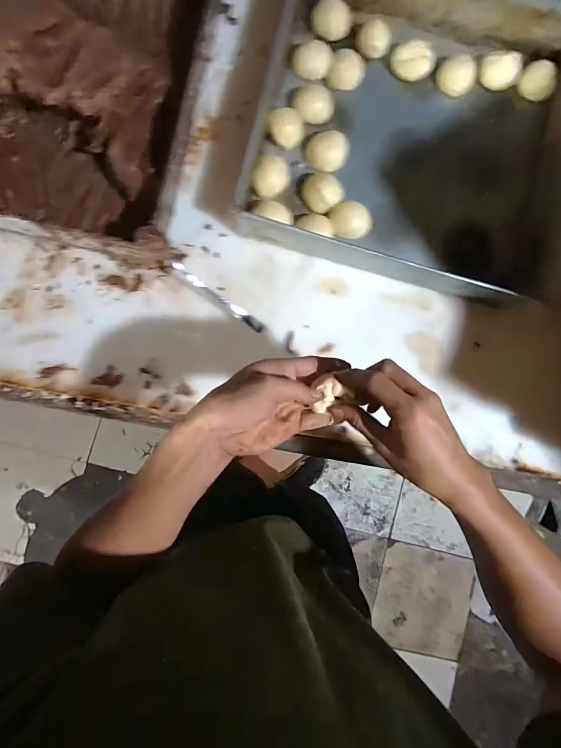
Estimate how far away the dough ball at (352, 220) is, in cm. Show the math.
Opposite edges: (328, 218), (371, 218)
Physical size ~ 6.2 cm
Size in the image = 371 - 328 = 43 px
Focal length ~ 350 px
Distance = focal length * physical size / size in the image = 350 * 6.2 / 43 = 50.5 cm
